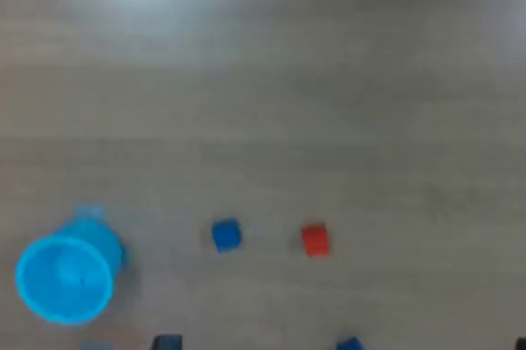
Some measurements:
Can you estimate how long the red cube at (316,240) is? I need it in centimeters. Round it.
Approx. 4 centimetres
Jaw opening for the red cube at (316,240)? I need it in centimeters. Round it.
Approx. 3 centimetres
